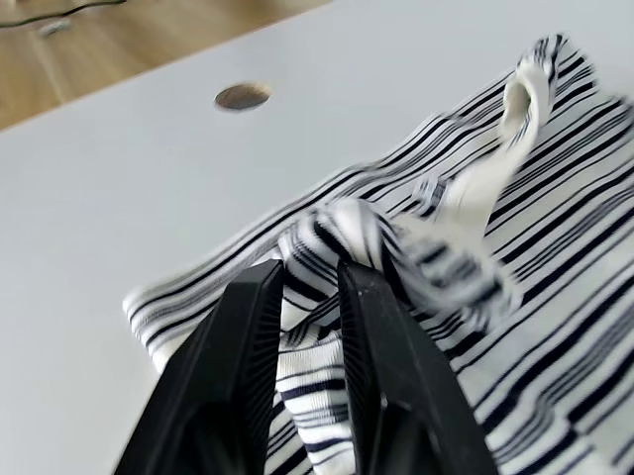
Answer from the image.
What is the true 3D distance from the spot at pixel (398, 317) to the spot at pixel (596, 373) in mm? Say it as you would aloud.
One hundred eighteen millimetres.
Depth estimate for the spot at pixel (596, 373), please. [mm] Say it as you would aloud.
One hundred twenty-three millimetres.
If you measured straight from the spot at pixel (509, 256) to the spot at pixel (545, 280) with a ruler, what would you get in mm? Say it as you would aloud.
Nineteen millimetres.
